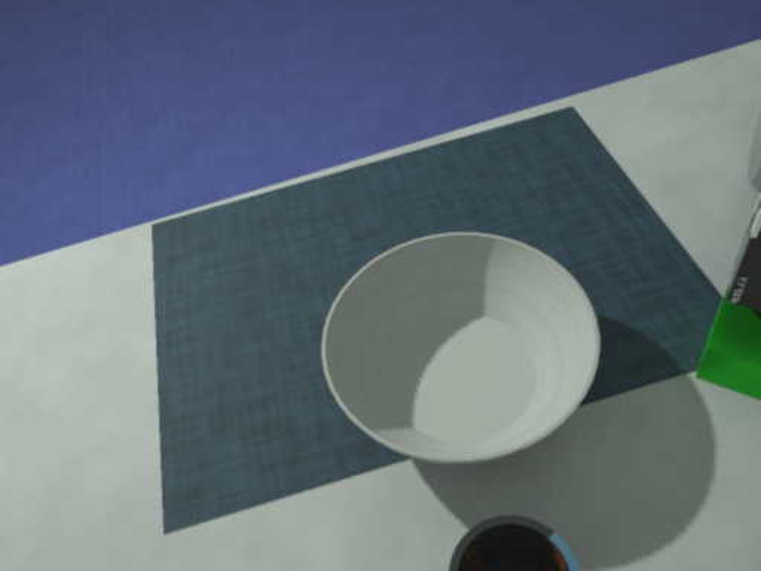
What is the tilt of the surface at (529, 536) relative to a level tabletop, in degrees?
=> ~89 deg
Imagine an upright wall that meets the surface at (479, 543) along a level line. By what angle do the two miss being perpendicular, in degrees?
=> ~89 deg
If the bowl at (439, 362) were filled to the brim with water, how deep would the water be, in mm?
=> ~38 mm
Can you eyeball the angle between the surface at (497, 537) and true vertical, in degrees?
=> ~1 deg
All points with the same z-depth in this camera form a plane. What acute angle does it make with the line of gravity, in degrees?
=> ~50 deg
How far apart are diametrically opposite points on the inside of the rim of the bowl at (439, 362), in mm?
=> ~131 mm
